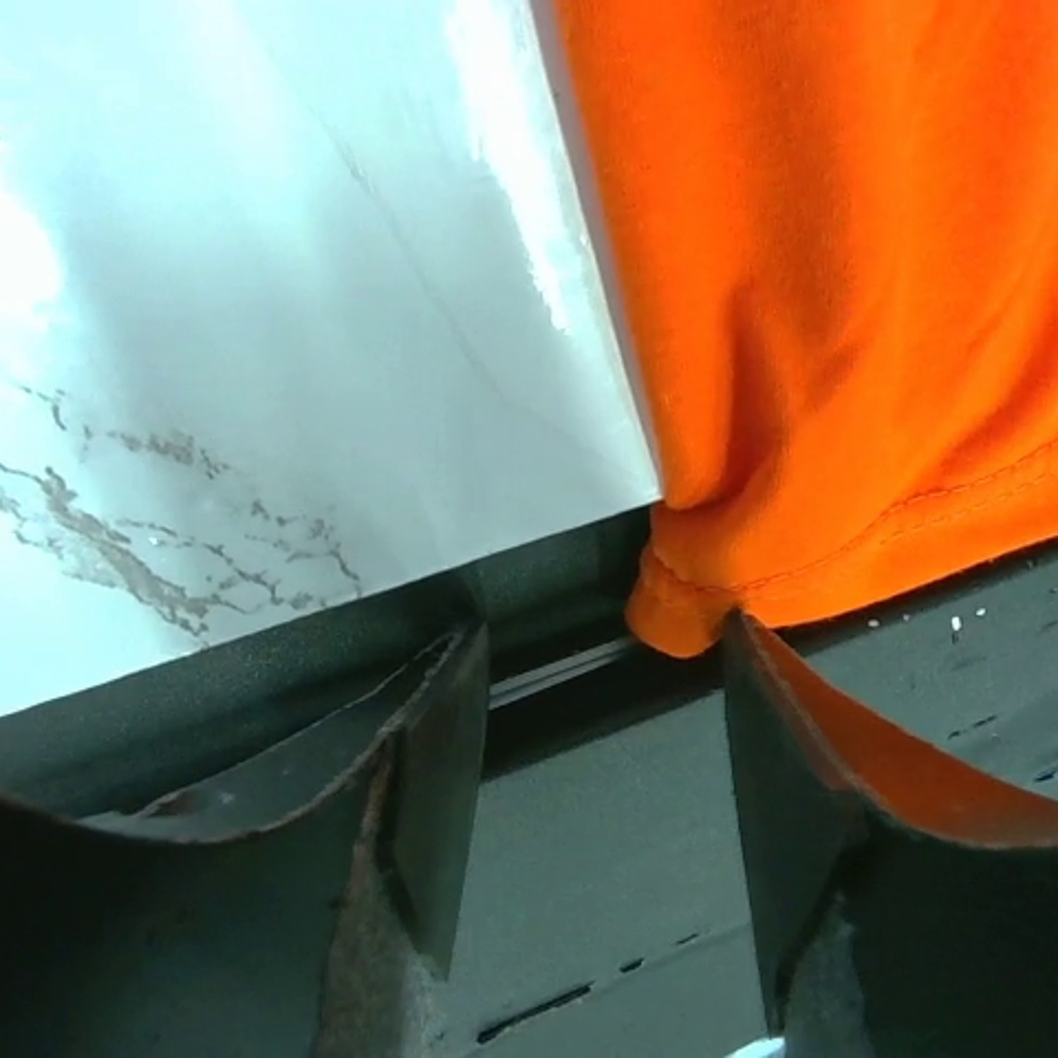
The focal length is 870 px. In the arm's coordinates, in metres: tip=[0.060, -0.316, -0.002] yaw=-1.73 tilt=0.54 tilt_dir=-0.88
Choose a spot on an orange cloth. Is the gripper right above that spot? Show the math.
Orange cloth: at (957, 252)
Where the gripper would land: (600, 640)
Offset right in the image ≈ 0.050 m
Offset up in the image ≈ 0.064 m
Image right, in the arm's axes = (cos(yaw), sin(yaw)) = (cos(-1.73), sin(-1.73)) = (-0.159, -0.987)
Image up, in the arm's axes = (-sin(yaw), cos(yaw)) = (0.987, -0.159)
Move = offset right * image right + offset up * image up = 0.050 * (-0.159, -0.987) + 0.064 * (0.987, -0.159) = (0.055, -0.060) m
Target = tip + move = (0.060, -0.316) + (0.055, -0.060) = (0.115, -0.376) m
Length of the move = sqrt(0.055^2 + (-0.060)^2) = 0.081 m
Lined up (within 0.02 m)? 0.081 >= 0.02, so no
